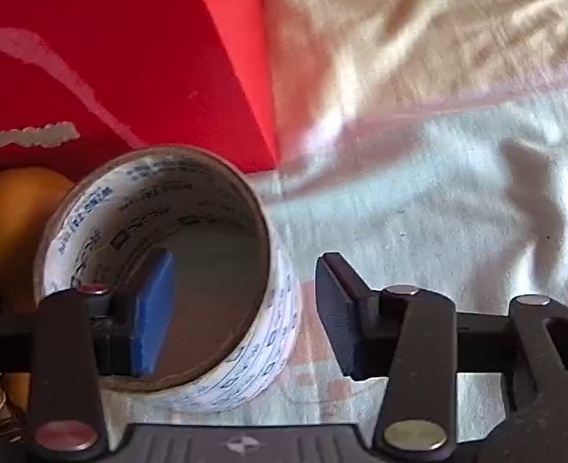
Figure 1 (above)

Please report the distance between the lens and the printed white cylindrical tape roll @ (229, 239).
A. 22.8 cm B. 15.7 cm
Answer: A
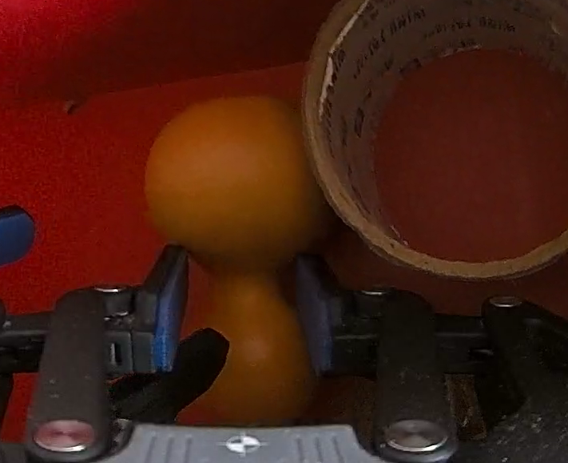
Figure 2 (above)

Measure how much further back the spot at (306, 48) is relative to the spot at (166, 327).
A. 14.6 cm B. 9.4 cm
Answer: B
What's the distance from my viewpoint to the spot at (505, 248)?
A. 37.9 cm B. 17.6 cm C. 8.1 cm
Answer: B
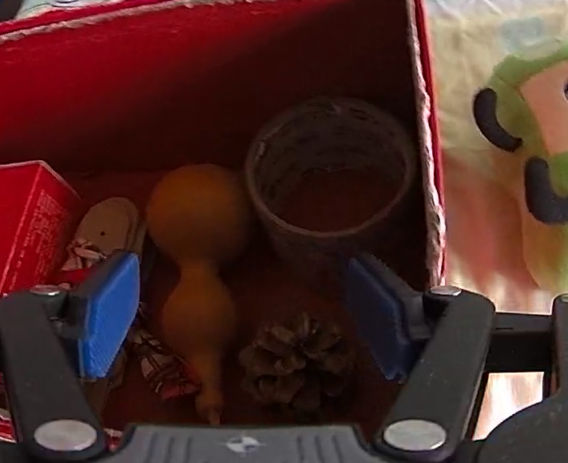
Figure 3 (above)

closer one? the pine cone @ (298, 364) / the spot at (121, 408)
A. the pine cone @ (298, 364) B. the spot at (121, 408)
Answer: A
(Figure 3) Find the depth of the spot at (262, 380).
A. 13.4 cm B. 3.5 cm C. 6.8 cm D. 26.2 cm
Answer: D
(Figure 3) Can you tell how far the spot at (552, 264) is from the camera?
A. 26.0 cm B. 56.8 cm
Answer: A
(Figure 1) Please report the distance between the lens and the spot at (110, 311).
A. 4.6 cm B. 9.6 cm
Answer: B
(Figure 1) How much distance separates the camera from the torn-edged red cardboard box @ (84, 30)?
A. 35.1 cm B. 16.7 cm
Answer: B
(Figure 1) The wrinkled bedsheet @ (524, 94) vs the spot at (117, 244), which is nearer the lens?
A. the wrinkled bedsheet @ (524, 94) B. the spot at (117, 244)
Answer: B
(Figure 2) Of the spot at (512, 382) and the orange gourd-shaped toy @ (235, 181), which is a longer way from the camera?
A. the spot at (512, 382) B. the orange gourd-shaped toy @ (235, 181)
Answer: B
